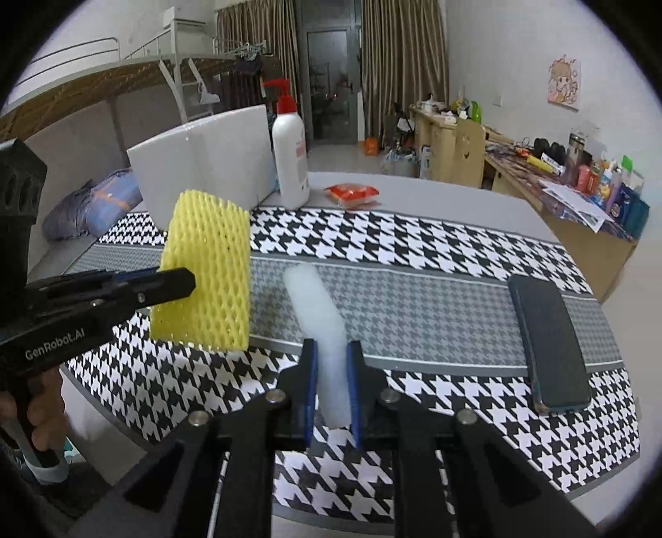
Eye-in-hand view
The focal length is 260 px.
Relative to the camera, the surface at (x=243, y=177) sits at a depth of 333 mm.
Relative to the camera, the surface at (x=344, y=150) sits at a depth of 3221 mm.
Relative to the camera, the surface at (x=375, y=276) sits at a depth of 254 mm.
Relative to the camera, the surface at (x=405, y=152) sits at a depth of 2141 mm.
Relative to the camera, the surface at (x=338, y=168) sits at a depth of 2639 mm.
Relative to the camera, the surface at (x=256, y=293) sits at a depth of 245 mm.
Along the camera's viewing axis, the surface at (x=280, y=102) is 276 mm out.
